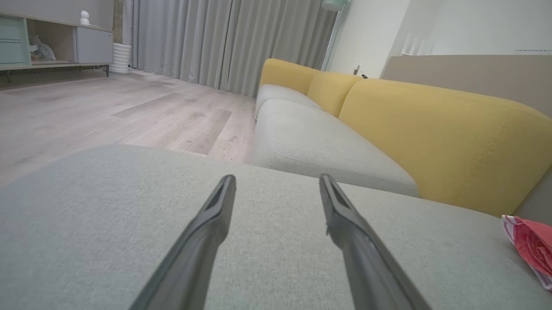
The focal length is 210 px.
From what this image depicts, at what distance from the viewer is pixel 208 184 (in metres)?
0.324

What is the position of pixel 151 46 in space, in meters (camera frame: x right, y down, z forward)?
(-1.917, -1.812, 3.164)

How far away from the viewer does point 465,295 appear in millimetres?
234

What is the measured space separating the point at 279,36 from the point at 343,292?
3701mm

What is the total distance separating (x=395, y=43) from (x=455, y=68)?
2.398ft

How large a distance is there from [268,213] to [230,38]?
3610mm

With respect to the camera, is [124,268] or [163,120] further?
[163,120]

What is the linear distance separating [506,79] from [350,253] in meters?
1.248

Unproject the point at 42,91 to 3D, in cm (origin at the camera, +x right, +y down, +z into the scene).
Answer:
(-174.1, -54.0, 147.0)

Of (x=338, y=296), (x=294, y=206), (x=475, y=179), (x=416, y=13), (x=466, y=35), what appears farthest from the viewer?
(x=416, y=13)

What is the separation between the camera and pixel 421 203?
469 mm

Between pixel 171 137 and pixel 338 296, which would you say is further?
pixel 171 137

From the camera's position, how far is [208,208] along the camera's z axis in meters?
0.083

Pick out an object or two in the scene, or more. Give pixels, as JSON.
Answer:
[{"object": "garment", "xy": [532, 246]}]

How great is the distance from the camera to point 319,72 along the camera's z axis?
2516 millimetres

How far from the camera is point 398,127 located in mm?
964

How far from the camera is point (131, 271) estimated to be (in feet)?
0.581

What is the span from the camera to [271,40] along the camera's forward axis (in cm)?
325.7
